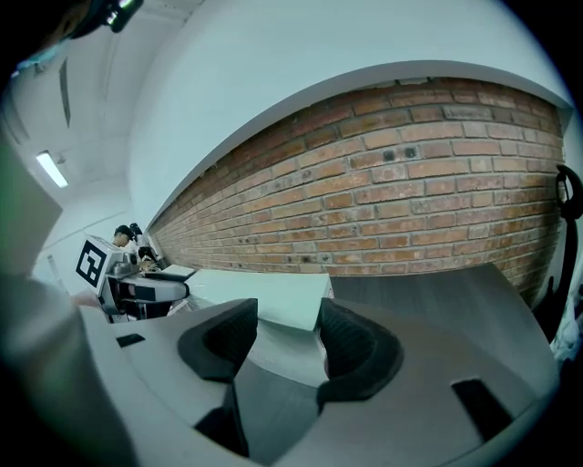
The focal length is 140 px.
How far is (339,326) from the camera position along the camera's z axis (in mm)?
69

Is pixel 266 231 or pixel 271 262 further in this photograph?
pixel 271 262

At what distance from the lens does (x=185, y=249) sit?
4.510 feet

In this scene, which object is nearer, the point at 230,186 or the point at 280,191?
the point at 280,191

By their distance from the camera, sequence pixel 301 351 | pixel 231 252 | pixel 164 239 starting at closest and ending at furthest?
pixel 301 351, pixel 231 252, pixel 164 239

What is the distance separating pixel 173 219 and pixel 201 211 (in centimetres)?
74.5

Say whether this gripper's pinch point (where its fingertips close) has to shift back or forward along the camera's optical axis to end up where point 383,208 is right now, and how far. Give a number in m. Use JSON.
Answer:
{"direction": "forward", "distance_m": 0.305}

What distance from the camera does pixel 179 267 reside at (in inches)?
53.66

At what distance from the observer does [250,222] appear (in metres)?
0.71

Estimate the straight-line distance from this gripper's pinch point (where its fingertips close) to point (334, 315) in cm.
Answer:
4.7

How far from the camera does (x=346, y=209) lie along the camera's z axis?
1.557 ft

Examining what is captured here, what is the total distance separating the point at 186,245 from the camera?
1.32m

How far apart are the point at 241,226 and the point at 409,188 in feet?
2.57

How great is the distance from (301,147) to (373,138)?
0.25 meters

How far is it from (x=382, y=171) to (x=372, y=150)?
7.7 centimetres

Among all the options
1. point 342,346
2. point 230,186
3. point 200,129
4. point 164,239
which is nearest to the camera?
point 342,346

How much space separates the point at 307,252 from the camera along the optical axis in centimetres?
61.8

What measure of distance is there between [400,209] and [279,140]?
51.2 centimetres

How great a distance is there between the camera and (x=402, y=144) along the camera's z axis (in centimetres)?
31.4

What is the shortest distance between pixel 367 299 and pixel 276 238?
18.55 inches

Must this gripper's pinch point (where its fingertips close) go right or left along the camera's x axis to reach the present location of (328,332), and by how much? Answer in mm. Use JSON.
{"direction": "right", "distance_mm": 32}

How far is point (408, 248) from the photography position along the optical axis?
0.41 metres

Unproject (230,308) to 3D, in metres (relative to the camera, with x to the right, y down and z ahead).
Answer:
(-0.036, 0.047, 0.072)

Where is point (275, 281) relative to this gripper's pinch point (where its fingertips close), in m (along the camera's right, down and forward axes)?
(-0.006, -0.008, 0.010)

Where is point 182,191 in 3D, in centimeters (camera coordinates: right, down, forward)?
(-91.0, -32.2, 96.7)

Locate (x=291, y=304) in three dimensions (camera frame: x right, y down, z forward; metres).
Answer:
(0.001, 0.058, 0.099)

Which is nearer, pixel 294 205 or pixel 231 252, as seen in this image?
pixel 294 205
